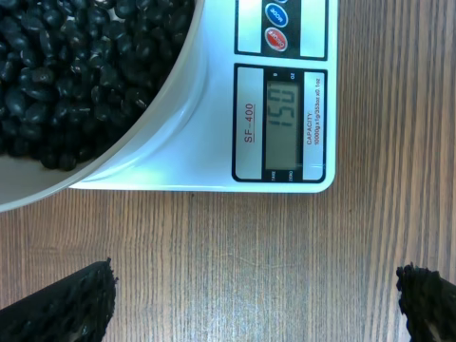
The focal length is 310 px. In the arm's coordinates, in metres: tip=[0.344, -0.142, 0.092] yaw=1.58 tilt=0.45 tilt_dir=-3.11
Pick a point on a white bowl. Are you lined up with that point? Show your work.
White bowl: pixel (5, 181)
Where the gripper would land: (265, 222)
Error right in the image ≈ -0.110 m
Error up in the image ≈ 0.029 m
Image right, in the arm's axes = (cos(yaw), sin(yaw)) = (cos(1.58), sin(1.58)) = (-0.009, 1.000)
Image up, in the arm's axes = (-sin(yaw), cos(yaw)) = (-1.000, -0.009)
Move = error right * image right + error up * image up = -0.110 * (-0.009, 1.000) + 0.029 * (-1.000, -0.009) = (-0.028, -0.110) m
Goal = tip + move = (0.344, -0.142) + (-0.028, -0.110) = (0.316, -0.252) m
Distance to move = sqrt((-0.028)^2 + (-0.110)^2) = 0.114 m
Lined up (within 0.02 m)? 0.114 >= 0.02, so no
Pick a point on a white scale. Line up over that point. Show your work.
White scale: pixel (252, 145)
Where the gripper would land: (265, 222)
Error right in the image ≈ -0.008 m
Error up in the image ≈ 0.048 m
Image right, in the arm's axes = (cos(yaw), sin(yaw)) = (cos(1.58), sin(1.58)) = (-0.009, 1.000)
Image up, in the arm's axes = (-sin(yaw), cos(yaw)) = (-1.000, -0.009)
Move = error right * image right + error up * image up = -0.008 * (-0.009, 1.000) + 0.048 * (-1.000, -0.009) = (-0.048, -0.008) m
Goal = tip + move = (0.344, -0.142) + (-0.048, -0.008) = (0.296, -0.150) m
Distance to move = sqrt((-0.048)^2 + (-0.008)^2) = 0.049 m
Already lined up (within 0.02 m)? 0.049 >= 0.02, so no
